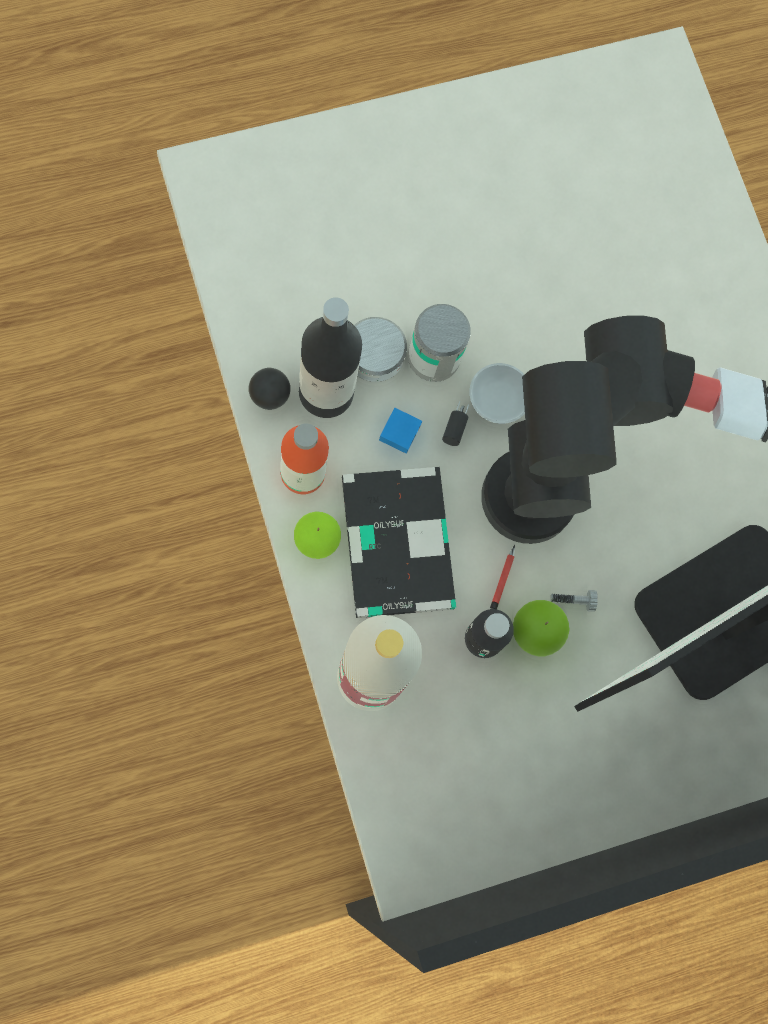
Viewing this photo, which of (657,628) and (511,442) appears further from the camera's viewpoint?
(657,628)

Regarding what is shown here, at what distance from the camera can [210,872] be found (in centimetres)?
248.7

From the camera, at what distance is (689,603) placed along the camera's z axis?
189.1cm

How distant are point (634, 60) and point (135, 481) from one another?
1.18m

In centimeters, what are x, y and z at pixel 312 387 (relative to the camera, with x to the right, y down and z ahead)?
(-9.3, -16.1, 181.9)

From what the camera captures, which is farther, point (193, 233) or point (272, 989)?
point (272, 989)

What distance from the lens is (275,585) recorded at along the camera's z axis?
8.590 feet

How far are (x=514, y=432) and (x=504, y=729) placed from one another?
0.40 metres

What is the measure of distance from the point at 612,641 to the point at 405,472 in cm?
35.9

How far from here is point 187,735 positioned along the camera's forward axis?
8.335 ft

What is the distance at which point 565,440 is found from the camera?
1.52 m

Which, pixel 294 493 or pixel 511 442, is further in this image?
pixel 294 493

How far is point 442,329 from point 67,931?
4.268ft

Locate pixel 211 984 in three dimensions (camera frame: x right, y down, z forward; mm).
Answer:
(-300, 822, 2443)

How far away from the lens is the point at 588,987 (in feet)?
8.17

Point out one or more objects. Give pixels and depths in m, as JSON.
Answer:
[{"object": "pen", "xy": [503, 579], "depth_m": 1.880}, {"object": "bottle", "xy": [329, 361], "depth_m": 1.728}]

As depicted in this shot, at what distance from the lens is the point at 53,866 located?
2.47m

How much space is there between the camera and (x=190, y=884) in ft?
8.13
